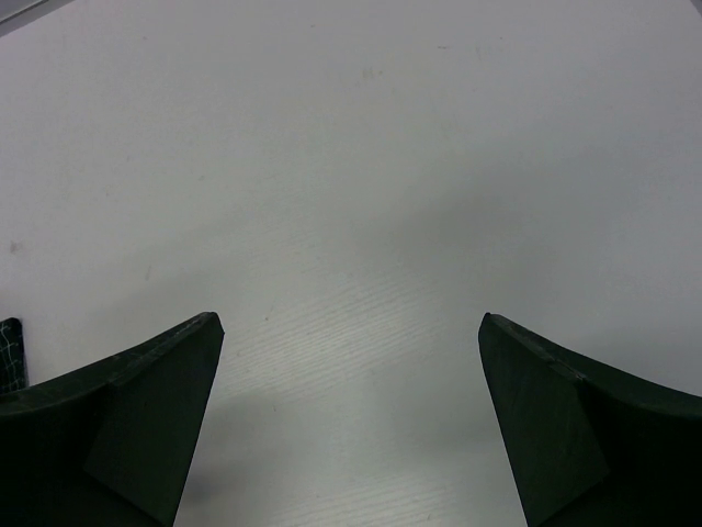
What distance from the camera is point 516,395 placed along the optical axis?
11.5 cm

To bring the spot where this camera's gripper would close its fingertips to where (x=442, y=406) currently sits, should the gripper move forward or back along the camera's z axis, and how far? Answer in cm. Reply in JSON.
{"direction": "forward", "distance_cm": 14.9}

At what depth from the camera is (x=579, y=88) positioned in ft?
1.070

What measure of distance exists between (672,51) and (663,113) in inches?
2.04

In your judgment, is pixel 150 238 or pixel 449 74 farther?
pixel 150 238

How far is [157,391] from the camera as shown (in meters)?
0.102

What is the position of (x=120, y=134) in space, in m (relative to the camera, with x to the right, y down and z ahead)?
(-0.220, -0.123, 0.414)

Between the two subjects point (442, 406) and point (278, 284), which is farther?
point (278, 284)

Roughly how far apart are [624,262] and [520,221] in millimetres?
73

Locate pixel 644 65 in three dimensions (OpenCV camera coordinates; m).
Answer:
(0.223, -0.147, 0.320)

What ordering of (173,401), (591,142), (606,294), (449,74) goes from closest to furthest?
(173,401) → (606,294) → (591,142) → (449,74)

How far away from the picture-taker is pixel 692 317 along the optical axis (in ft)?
0.908

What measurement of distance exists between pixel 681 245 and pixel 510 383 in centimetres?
25.1

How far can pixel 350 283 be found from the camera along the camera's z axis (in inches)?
13.03

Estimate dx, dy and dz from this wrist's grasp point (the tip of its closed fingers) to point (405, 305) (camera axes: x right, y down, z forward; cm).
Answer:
(4.3, 1.1, 16.9)

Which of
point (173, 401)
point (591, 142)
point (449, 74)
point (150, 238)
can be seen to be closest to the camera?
point (173, 401)

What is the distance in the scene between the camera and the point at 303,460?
311 millimetres

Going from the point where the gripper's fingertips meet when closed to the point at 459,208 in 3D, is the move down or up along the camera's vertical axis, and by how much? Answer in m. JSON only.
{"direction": "up", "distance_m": 0.061}

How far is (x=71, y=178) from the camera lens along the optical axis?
41.5cm

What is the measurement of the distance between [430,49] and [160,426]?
356mm

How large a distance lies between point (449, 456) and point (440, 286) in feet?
0.382

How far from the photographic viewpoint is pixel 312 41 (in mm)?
389

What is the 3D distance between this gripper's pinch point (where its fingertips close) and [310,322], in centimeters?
18.6

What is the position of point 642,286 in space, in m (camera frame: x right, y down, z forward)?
(0.198, 0.016, 0.287)

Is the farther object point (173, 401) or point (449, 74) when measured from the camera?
point (449, 74)

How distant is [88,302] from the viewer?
38.1 cm

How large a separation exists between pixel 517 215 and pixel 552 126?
76 millimetres
